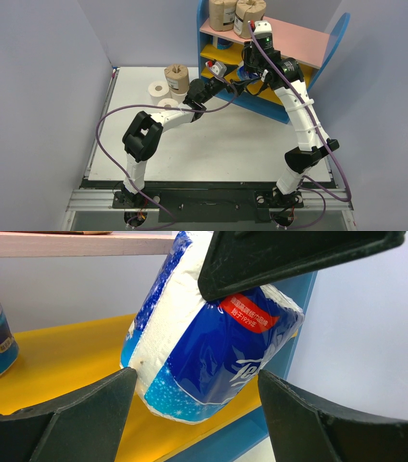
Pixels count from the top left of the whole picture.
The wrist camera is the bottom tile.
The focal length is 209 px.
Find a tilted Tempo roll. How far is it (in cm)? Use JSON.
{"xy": [206, 342], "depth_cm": 12.0}
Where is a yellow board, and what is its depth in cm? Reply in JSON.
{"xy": [62, 356], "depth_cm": 24.4}
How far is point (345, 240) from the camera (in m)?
0.069
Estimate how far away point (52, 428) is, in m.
0.069
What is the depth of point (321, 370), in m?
0.566
